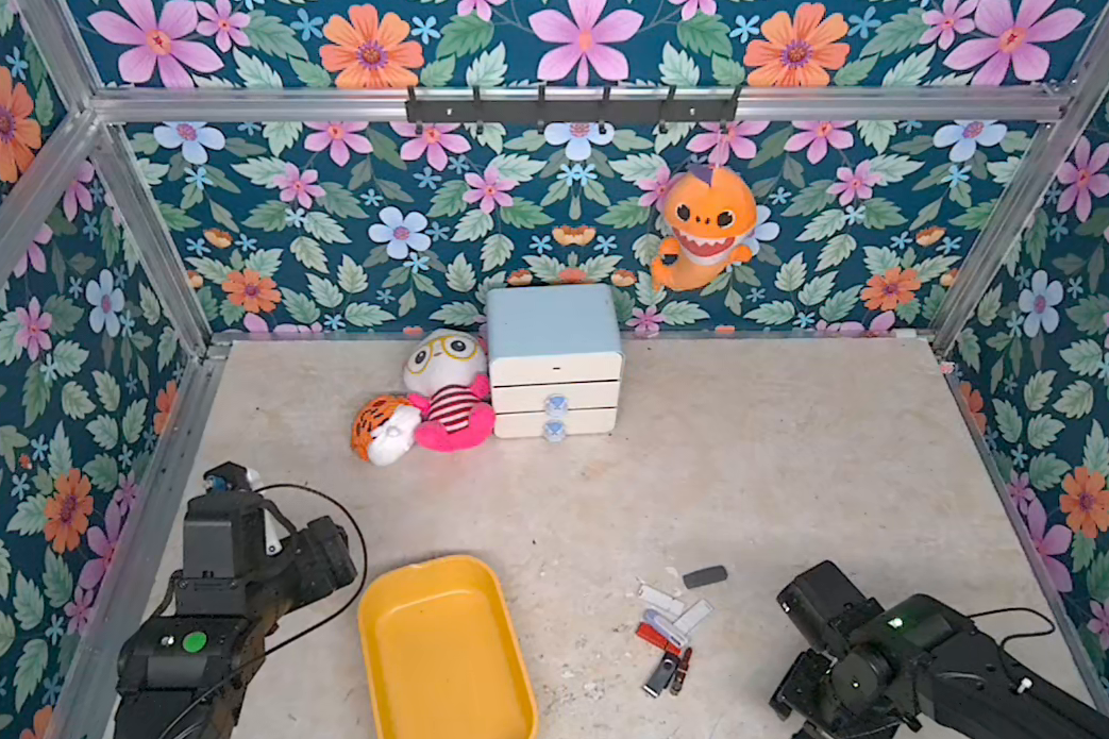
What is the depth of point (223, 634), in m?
0.539
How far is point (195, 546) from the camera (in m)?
0.575
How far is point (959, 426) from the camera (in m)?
1.127
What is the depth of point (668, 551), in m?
0.996
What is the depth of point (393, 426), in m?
1.041
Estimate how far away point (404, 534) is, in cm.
101.9
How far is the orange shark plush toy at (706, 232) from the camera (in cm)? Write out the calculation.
True span ~ 11.4 cm
Opposite edges: (663, 224), (750, 239)
Apparent span = sqrt((750 - 663)**2 + (239 - 224)**2) = 88 px
Focal length ~ 780 px
Distance = focal length * true span / apparent span = 780 * 11.4 / 88 = 101.0 cm
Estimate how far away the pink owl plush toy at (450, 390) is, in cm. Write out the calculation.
True span ~ 18.5 cm
Opposite edges: (438, 328), (461, 452)
Apparent span = sqrt((461 - 438)**2 + (452 - 328)**2) = 126 px
Distance = focal length * true span / apparent span = 780 * 18.5 / 126 = 114.5 cm
